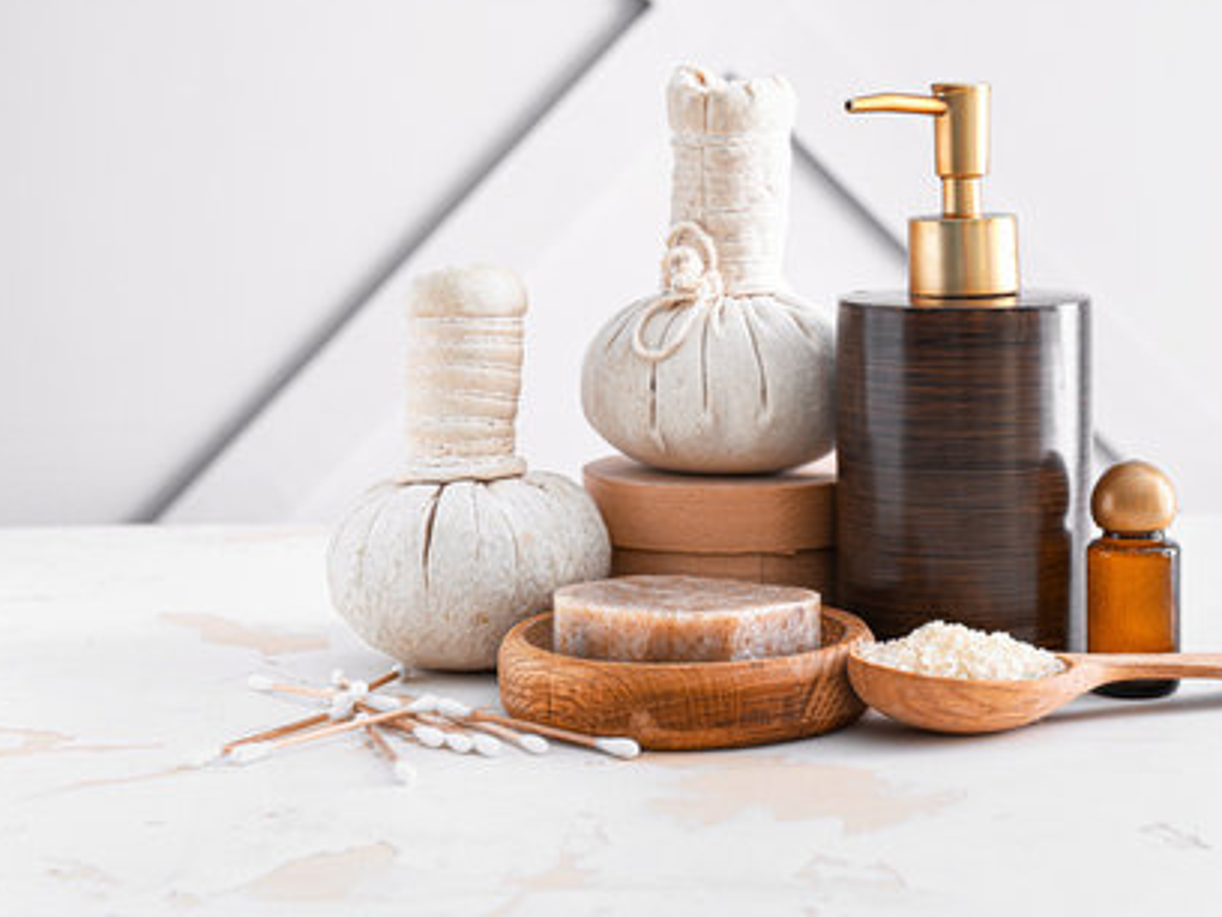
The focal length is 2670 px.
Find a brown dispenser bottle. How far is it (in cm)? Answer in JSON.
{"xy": [962, 415], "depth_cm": 81.0}
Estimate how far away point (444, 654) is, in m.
0.836
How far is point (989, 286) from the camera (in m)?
0.827
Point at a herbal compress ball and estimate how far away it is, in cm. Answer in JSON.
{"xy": [462, 495], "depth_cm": 83.0}
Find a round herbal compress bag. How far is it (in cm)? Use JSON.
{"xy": [720, 304], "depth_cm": 86.2}
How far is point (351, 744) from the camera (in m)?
0.777
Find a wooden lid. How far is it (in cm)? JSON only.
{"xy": [714, 507], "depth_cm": 84.3}
